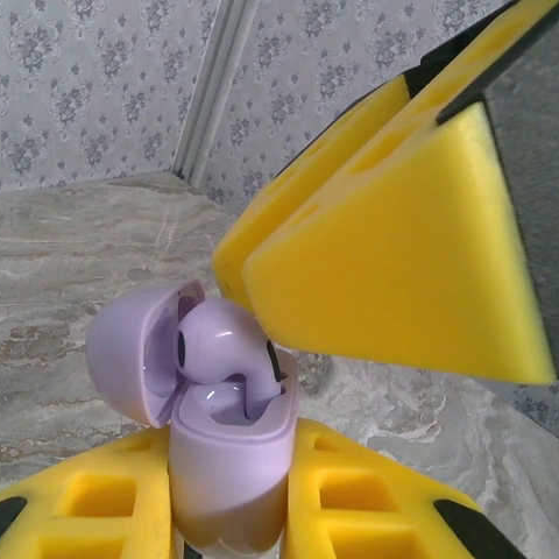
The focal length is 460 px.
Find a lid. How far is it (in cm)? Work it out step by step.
Position in the image: (131, 340)
Edge pixels: (122, 414), (152, 288)
Size in pixels = sqrt((152 - 122)^2 + (414 - 288)^2) = 130 px
True size: about 2.1 cm
Depth = focal length * true size / size in pixels = 460 * 2.1 / 130 = 7.4 cm
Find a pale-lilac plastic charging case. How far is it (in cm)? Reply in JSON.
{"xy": [230, 460], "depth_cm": 6.5}
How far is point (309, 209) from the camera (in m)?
0.068
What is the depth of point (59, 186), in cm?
61.9
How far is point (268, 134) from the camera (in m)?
0.739
